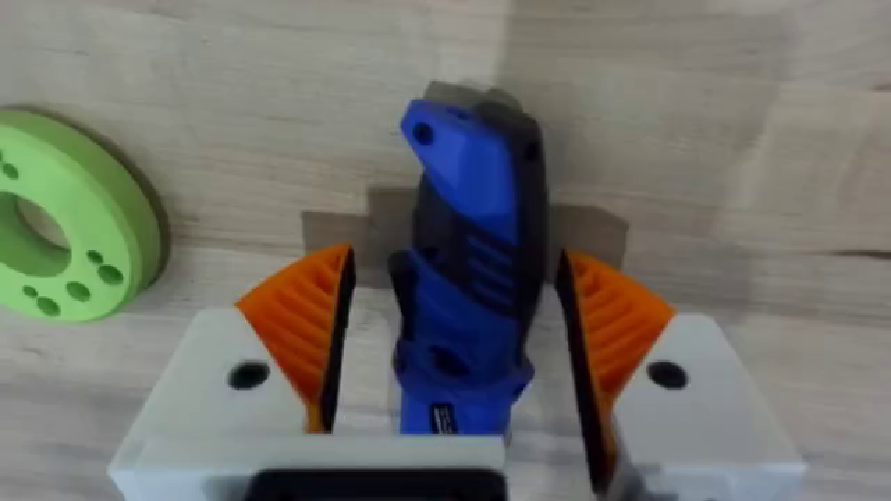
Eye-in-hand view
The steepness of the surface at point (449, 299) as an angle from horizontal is 19 deg.
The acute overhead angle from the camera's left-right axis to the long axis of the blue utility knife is 89 deg.
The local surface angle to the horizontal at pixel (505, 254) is 12 deg.
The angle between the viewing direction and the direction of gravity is 29 deg.
